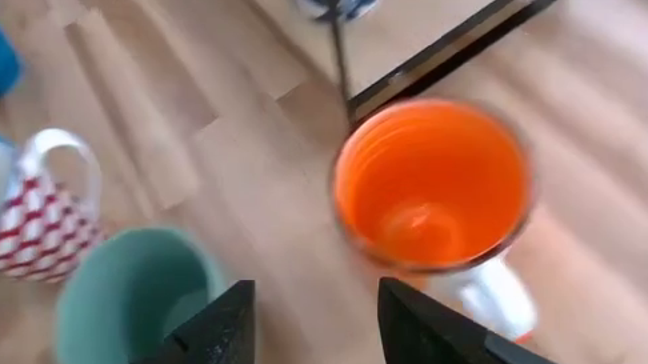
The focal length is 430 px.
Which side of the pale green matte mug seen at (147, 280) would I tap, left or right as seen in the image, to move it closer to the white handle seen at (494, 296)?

Left.

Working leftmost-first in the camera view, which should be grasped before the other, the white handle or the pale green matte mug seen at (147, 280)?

The pale green matte mug.

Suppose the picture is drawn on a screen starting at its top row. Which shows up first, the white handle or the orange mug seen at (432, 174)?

The orange mug.

